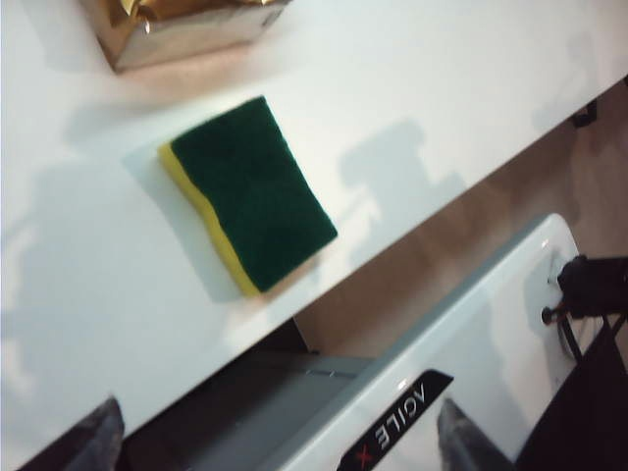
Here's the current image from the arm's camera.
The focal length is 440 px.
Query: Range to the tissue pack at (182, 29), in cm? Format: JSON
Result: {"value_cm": 23.7}
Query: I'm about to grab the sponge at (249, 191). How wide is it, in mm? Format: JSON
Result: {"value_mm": 69}
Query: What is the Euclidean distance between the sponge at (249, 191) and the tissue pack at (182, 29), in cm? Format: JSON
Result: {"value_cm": 9.3}
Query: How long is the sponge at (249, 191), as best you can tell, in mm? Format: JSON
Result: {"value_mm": 101}
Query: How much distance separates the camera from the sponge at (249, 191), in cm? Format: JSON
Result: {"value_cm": 26.7}
